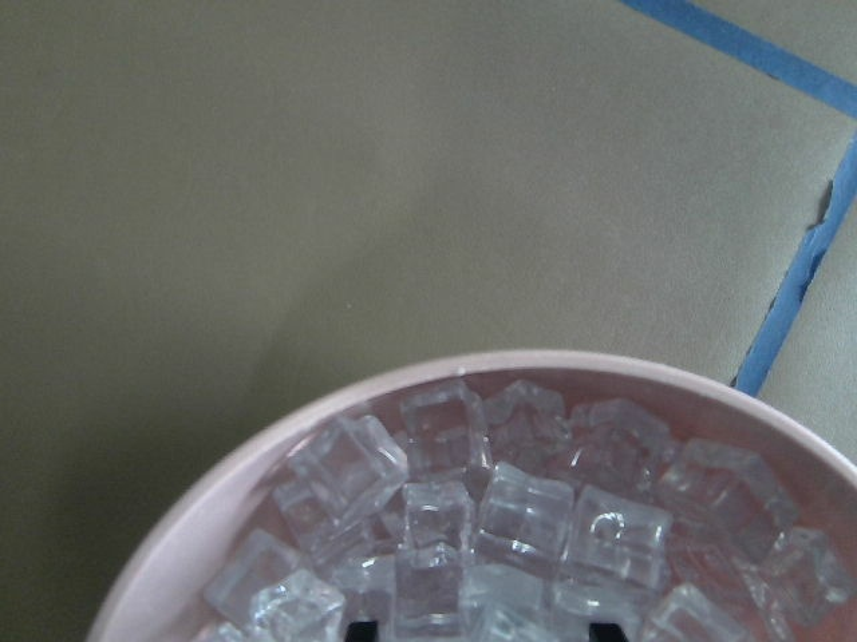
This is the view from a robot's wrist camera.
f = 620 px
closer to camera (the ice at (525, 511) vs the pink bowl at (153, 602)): The pink bowl
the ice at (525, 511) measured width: 0.024 meters
